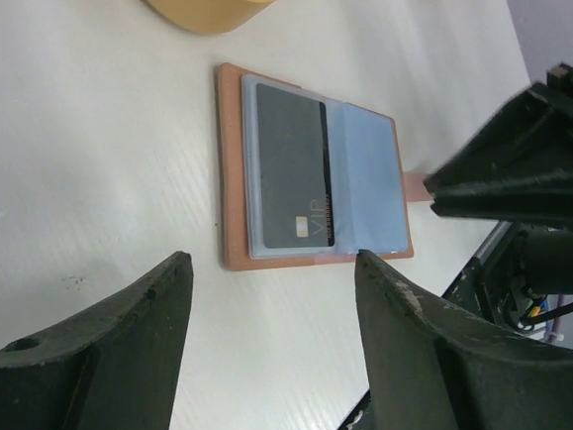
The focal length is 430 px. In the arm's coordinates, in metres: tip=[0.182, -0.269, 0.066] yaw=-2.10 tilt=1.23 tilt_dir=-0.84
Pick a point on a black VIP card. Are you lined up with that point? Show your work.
Black VIP card: pixel (296, 191)
Going straight down, the gripper lands at: (188, 272)
Gap right in the picture ≈ 0.057 m
Gap up in the picture ≈ 0.045 m
Picture right, in the arm's axes = (cos(yaw), sin(yaw)) = (cos(-2.10), sin(-2.10)) = (-0.505, -0.863)
Picture up, in the arm's axes = (-sin(yaw), cos(yaw)) = (0.863, -0.505)
Move = gap right × picture right + gap up × picture up = 0.057 × (-0.505, -0.863) + 0.045 × (0.863, -0.505) = (0.010, -0.072) m
New position = tip + move = (0.182, -0.269) + (0.010, -0.072) = (0.192, -0.341) m
Distance to move = √(0.010² + (-0.072)²) = 0.073 m
Lined up (within 0.02 m)? 0.073 ≥ 0.02, so no
